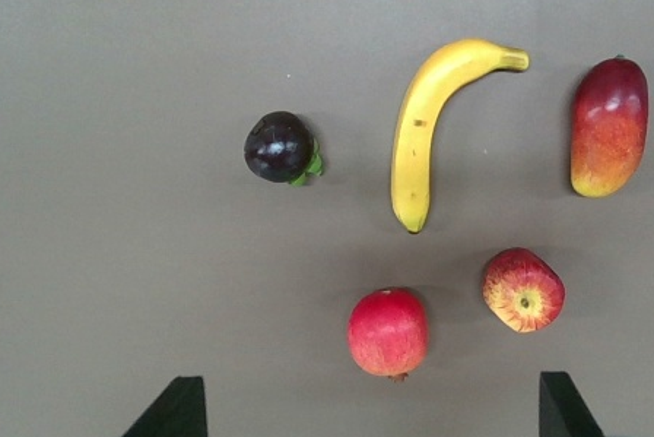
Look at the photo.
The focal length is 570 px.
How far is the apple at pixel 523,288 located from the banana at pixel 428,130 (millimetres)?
about 159 millimetres
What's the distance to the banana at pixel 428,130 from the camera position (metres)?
about 0.494 metres
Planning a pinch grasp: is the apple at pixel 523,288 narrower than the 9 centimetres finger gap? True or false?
true
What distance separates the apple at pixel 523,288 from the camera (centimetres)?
about 48.8 centimetres
